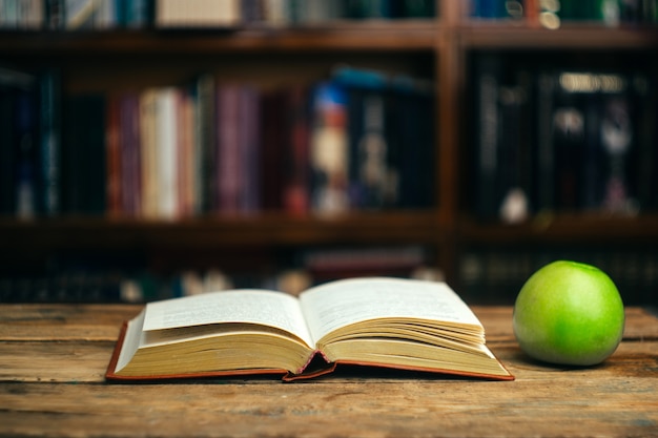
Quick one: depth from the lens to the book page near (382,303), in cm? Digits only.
85.7
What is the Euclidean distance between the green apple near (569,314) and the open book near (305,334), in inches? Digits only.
7.2
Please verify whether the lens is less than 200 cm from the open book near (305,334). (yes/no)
Yes
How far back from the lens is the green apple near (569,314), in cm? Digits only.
80.6
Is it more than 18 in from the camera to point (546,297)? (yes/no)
Yes
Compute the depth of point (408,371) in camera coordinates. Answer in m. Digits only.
0.820
